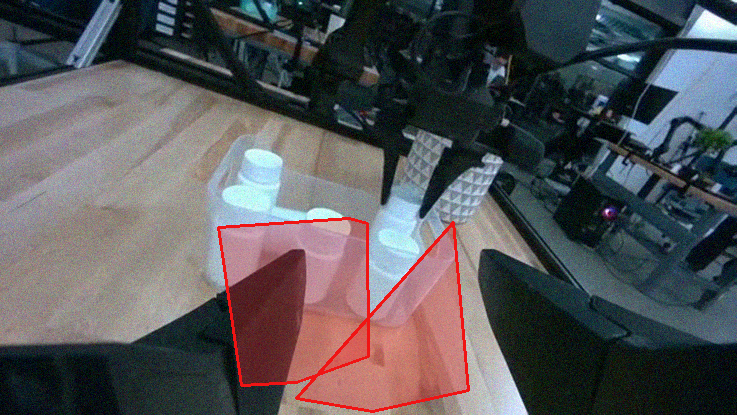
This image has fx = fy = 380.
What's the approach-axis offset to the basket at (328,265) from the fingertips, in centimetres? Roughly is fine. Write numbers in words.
Fifteen centimetres
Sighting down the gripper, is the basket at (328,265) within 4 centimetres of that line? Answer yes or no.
No
